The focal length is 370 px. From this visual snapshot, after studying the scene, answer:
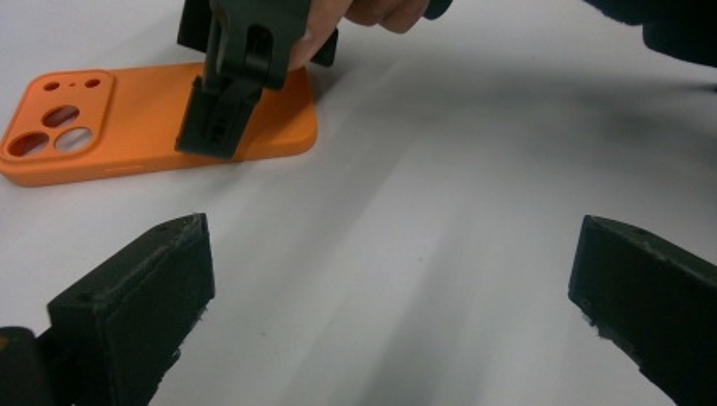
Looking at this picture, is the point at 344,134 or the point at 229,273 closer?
the point at 229,273

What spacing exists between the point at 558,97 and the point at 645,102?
60mm

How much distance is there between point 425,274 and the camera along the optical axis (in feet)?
0.532

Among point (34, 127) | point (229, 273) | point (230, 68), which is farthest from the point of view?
point (34, 127)

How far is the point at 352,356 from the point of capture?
141 mm

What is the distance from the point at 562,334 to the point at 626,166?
117 millimetres

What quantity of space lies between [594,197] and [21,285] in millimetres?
269

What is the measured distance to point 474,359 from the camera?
143 mm

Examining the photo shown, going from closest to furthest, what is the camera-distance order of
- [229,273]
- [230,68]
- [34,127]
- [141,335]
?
1. [141,335]
2. [230,68]
3. [229,273]
4. [34,127]

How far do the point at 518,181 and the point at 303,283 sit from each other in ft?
0.409

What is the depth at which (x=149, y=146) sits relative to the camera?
18.0 cm

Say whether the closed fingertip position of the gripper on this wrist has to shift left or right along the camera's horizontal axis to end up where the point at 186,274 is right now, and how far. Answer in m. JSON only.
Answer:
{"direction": "left", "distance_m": 0.045}

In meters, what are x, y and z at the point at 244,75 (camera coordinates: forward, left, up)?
(0.119, 0.037, 0.041)

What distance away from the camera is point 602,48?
27.7 cm

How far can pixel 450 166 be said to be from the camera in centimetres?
19.9

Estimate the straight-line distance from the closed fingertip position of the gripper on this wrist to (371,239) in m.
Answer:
0.058

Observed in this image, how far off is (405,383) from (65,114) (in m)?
0.213

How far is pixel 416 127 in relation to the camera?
0.704ft

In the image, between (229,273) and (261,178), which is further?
(261,178)

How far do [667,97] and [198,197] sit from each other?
304 mm

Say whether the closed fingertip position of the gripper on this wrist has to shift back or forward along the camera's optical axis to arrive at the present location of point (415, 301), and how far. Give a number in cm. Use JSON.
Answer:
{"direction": "forward", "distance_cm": 4.1}

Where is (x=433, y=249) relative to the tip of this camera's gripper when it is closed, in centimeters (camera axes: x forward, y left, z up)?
(5.6, -2.5, -1.4)

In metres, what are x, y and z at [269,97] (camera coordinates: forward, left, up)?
(0.205, 0.050, 0.059)

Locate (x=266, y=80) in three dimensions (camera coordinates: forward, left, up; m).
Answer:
(0.120, 0.030, 0.040)

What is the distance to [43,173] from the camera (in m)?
0.170

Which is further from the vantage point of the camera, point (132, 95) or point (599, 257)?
point (132, 95)

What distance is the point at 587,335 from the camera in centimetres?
15.2
